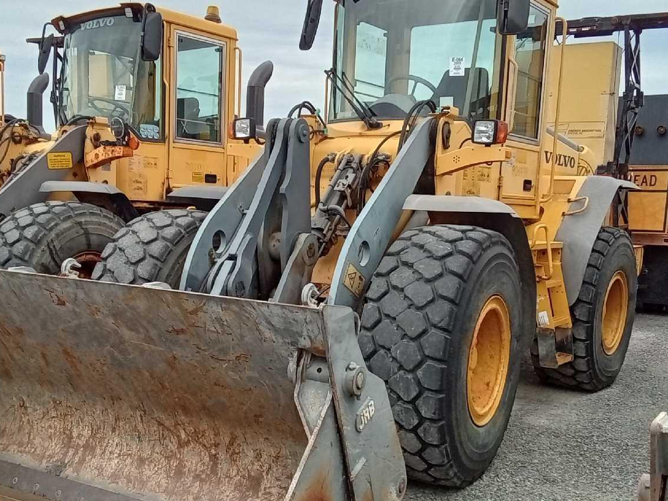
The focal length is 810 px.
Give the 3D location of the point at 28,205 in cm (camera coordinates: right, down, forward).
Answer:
(-238, -34, 628)

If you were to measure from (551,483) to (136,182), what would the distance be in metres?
4.91

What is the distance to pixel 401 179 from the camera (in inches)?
163

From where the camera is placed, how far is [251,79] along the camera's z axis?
5.61 meters

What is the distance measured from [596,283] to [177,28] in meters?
4.58

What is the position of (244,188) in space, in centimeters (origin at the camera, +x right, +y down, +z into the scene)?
(-47, -32, 422)

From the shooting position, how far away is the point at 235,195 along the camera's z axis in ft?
13.6

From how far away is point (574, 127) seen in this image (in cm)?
892

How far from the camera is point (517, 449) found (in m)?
4.59

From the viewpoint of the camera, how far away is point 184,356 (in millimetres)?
3131

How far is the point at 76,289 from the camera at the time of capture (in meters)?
3.23

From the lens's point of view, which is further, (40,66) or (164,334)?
(40,66)

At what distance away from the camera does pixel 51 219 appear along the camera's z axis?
5.34 metres

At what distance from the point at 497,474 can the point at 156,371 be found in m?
1.95

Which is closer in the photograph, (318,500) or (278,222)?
(318,500)

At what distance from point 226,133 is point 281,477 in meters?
5.83

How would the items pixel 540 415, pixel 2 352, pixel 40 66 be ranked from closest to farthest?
pixel 2 352 < pixel 540 415 < pixel 40 66

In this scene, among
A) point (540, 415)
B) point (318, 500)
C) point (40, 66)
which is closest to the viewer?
point (318, 500)

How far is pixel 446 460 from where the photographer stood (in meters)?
3.67

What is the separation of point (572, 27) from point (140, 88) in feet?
18.7

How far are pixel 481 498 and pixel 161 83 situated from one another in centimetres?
534

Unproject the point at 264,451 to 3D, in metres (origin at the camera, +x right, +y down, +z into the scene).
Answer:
(-0.27, 0.79, 3.11)

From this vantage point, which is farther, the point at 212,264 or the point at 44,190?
the point at 44,190
